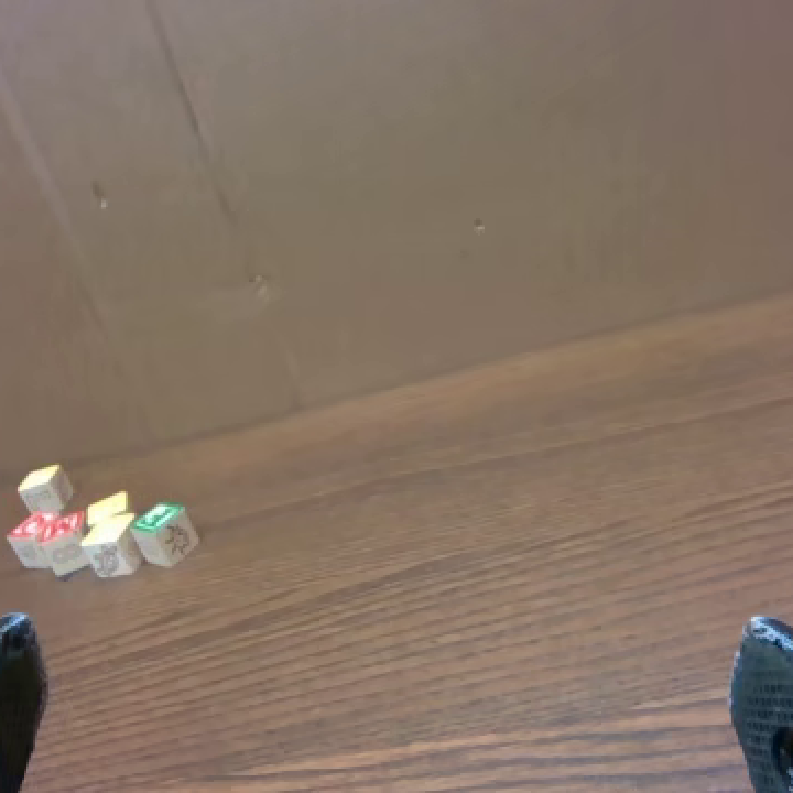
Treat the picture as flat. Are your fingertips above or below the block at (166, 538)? below
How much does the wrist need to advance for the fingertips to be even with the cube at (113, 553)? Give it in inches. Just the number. 12.8
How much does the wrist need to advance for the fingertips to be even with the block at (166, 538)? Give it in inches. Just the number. 12.8
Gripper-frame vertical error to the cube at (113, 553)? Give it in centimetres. 23.1 down
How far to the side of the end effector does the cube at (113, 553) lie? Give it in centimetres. 18.7 left
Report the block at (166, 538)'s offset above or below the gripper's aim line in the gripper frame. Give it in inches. 8.6 down
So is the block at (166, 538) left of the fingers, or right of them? left
